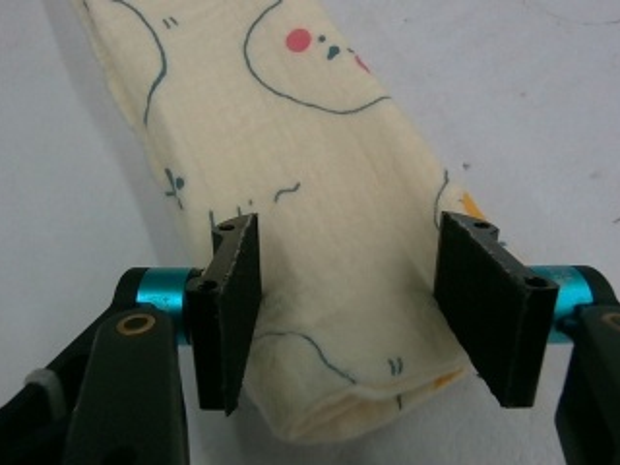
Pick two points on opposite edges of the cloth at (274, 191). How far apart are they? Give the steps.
Physical span ≈ 6.8 cm
Edges: (182, 233), (412, 129)
Apparent span = √((412 − 182)² + (233 − 129)²) = 252 px
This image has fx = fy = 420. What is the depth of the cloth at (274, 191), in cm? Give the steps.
Distance from the camera = focal length × physical span ÷ apparent span = 420 × 6.8 ÷ 252 = 11.3 cm
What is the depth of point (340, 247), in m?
0.101
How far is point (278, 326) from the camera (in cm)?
9.2
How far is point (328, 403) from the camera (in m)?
0.083
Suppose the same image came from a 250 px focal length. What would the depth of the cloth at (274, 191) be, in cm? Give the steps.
Distance from the camera = focal length × physical span ÷ apparent span = 250 × 6.8 ÷ 252 = 6.7 cm
